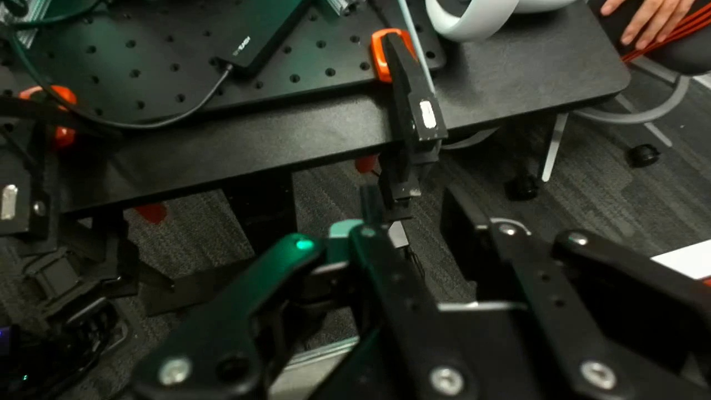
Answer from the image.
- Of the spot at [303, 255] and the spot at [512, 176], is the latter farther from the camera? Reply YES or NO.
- YES
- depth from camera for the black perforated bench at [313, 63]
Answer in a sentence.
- Along the camera's viewing axis, the black perforated bench at [313, 63] is 344 millimeters out.
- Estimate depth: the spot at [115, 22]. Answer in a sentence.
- The z-distance from the camera to the spot at [115, 22] is 335 millimeters.
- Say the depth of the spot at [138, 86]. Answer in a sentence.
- From the lens, the spot at [138, 86] is about 315 millimeters away.
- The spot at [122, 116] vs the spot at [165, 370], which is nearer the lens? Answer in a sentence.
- In the comparison between the spot at [122, 116] and the spot at [165, 370], the closer to the camera is the spot at [165, 370].
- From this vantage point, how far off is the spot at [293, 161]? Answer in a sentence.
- Looking through the camera, the spot at [293, 161] is about 326 millimeters away.
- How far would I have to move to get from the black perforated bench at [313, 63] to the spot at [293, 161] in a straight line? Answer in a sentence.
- The distance separating the black perforated bench at [313, 63] and the spot at [293, 161] is roughly 88 millimeters.
